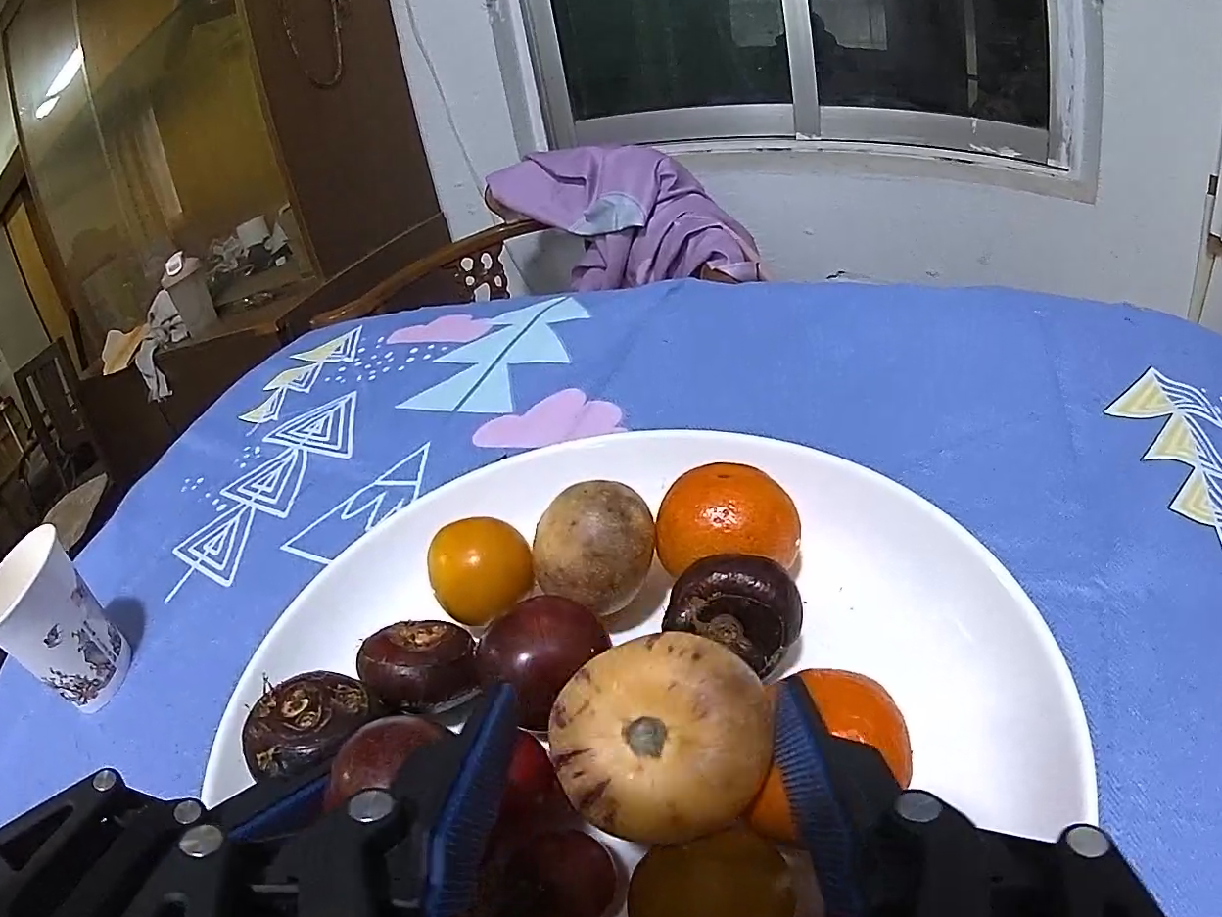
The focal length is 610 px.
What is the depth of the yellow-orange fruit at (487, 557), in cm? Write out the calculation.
True size ≈ 3.6 cm
Edges: (436, 601), (518, 532)
Apparent size = √((518 − 436)² + (601 − 532)²) = 107 px
Distance from the camera = focal length × true size / apparent size = 610 × 3.6 / 107 = 20.5 cm
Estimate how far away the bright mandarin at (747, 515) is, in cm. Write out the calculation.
True size ≈ 4.5 cm
Edges: (655, 523), (797, 511)
Apparent size = √((797 − 655)² + (523 − 511)²) = 143 px
Distance from the camera = focal length × true size / apparent size = 610 × 4.5 / 143 = 19.2 cm
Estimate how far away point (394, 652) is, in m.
0.17
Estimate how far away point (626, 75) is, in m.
1.03
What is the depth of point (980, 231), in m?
0.94
